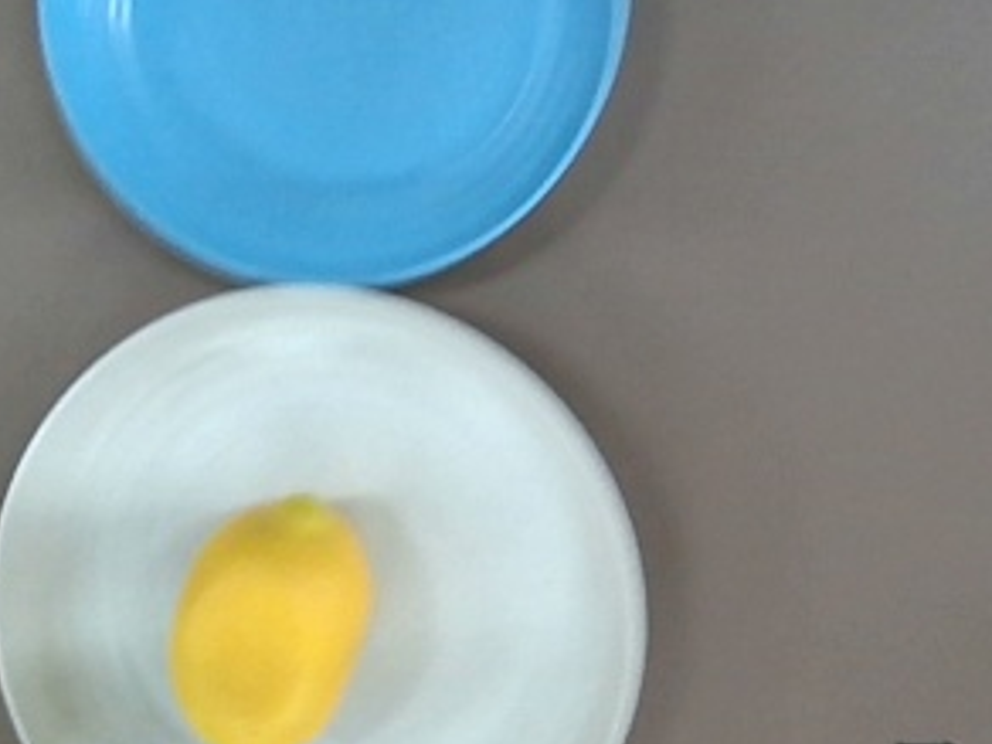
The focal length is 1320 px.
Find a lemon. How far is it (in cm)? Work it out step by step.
Pixel: (273, 626)
Edge pixels: (185, 596), (359, 663)
Size in pixels = √((359 - 185)² + (663 - 596)²) = 186 px
Physical size ≈ 6.0 cm
Distance = focal length · physical size / size in pixels = 1320 · 6.0 / 186 = 42.6 cm
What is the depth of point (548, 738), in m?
0.44
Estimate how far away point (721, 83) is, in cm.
44.5
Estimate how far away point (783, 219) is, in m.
0.45
